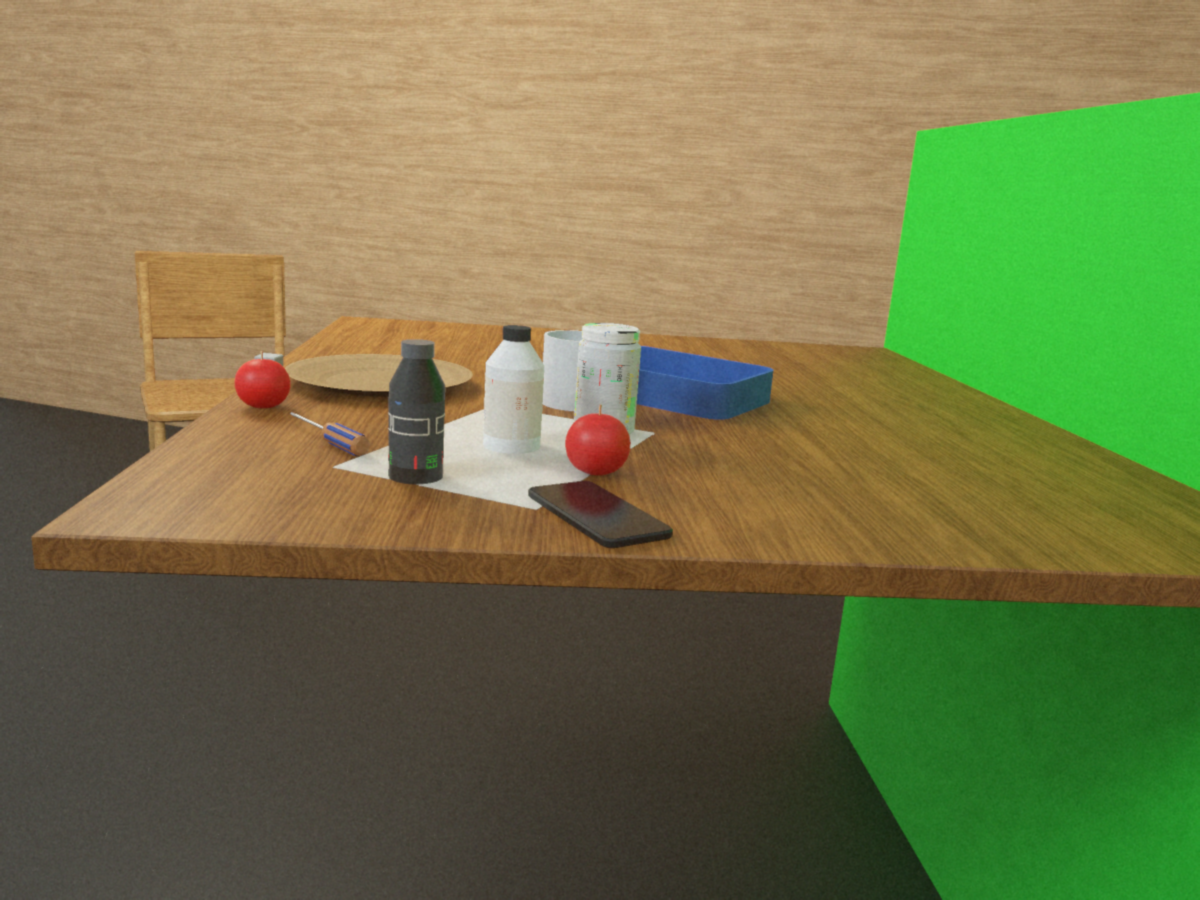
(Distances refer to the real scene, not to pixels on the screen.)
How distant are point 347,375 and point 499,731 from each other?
986 mm

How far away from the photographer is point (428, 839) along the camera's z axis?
5.323ft

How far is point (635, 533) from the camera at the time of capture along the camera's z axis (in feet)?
2.46

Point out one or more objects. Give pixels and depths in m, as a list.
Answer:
- bottle [513, 394]: 0.959 m
- tray [697, 391]: 1.193 m

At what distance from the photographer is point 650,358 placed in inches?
56.07

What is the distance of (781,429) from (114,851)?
130.7cm

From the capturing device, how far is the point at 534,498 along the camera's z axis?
0.83 m

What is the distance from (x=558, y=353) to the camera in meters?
1.17

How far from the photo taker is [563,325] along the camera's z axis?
338.8 centimetres

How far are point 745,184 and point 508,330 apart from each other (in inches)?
91.66

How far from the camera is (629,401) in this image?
105.2 centimetres

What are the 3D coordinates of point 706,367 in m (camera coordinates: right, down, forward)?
(0.159, -0.123, 1.375)

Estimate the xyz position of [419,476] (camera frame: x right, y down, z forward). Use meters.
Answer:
(-0.167, 0.025, 0.855)

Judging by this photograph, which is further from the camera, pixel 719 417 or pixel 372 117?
pixel 372 117

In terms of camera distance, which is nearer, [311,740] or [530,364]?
[530,364]

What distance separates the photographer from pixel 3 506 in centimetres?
298.5

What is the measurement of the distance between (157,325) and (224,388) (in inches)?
10.73

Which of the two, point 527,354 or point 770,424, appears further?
point 770,424
